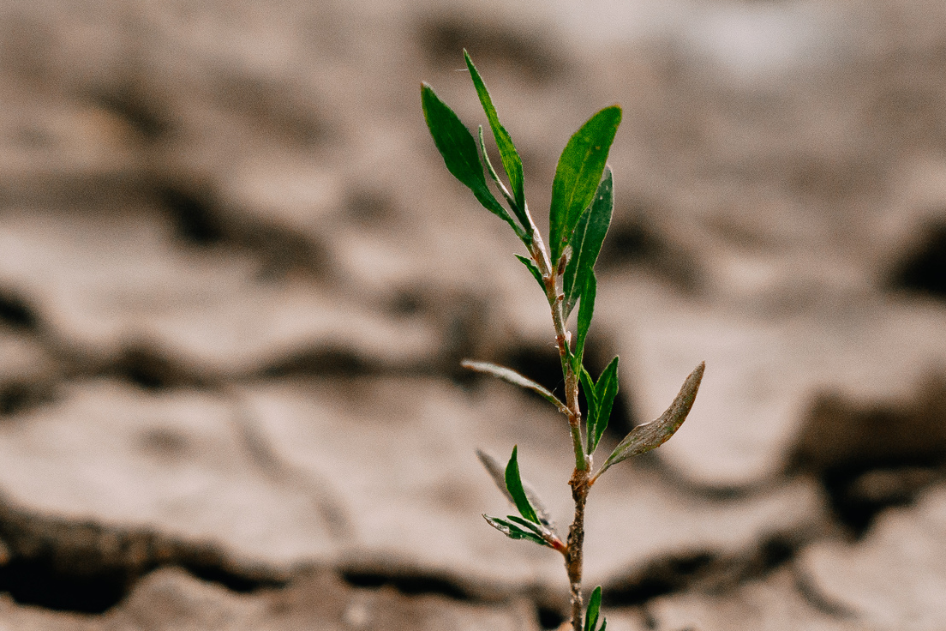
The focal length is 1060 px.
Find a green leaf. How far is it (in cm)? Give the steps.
Location: (503, 147)
Endpoints: (463, 51), (531, 232)
Span in the image = √((531 - 463)² + (232 - 51)²) = 193 px
Physical span ≈ 2.3 cm
Distance from the camera = focal length · physical span / span in the image = 1060 · 2.3 / 193 = 12.6 cm
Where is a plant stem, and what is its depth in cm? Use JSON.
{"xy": [571, 544], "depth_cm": 13.1}
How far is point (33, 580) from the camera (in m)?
0.188
